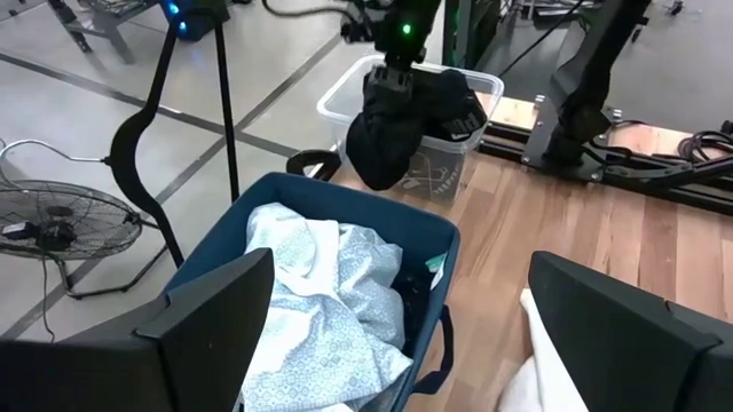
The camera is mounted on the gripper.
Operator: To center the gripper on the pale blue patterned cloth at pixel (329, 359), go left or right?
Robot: left
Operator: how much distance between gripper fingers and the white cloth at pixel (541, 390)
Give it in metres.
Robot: 0.377 metres
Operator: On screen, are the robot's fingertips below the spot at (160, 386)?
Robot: no
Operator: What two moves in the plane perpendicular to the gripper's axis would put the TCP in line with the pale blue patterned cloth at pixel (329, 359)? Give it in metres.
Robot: 0.047 metres left, 0.191 metres down
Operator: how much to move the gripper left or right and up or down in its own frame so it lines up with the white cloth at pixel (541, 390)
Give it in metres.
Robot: 0.174 metres right, 0.262 metres down
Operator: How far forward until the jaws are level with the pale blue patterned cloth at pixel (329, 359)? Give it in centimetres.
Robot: 17.5 centimetres
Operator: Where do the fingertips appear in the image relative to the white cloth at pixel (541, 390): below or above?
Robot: above
